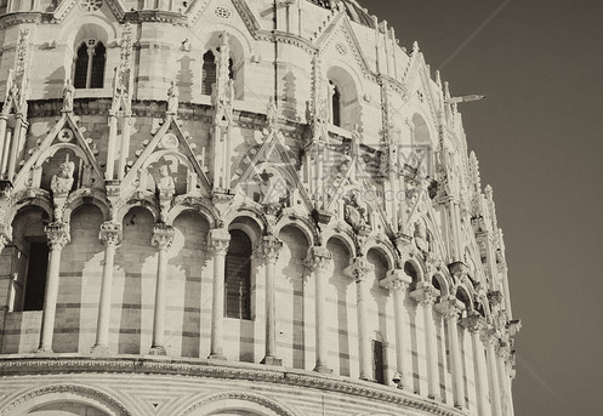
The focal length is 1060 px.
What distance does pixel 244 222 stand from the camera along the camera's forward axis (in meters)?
24.2

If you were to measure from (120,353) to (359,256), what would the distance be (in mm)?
6153

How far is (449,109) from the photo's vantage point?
106ft

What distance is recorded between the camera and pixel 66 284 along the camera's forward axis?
2291cm

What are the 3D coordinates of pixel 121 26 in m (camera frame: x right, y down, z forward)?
(-4.48, -4.54, 26.41)

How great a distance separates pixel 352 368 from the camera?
24057 millimetres

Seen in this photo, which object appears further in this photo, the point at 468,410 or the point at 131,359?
the point at 468,410

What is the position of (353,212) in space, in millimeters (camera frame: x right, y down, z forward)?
(1263, 117, 25584)

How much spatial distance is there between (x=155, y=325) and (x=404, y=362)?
621 cm

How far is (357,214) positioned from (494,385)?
7.12m

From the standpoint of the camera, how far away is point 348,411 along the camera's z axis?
23.1m

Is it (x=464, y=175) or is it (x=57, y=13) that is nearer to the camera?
(x=57, y=13)

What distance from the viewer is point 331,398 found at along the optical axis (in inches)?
905

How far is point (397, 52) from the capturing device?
3046 cm

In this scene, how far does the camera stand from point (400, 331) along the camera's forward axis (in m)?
25.2

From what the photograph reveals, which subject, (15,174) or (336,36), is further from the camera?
(336,36)

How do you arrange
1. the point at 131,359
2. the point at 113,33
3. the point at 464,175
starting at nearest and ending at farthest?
the point at 131,359, the point at 113,33, the point at 464,175

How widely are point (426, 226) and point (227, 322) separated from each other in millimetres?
6975

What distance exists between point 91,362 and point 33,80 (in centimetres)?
791

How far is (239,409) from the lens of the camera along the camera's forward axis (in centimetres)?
2207

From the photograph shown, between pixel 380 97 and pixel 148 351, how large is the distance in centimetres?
1051

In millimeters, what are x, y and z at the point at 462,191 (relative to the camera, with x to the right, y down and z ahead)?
(4726, -496, 30866)

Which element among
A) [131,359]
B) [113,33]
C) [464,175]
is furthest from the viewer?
[464,175]
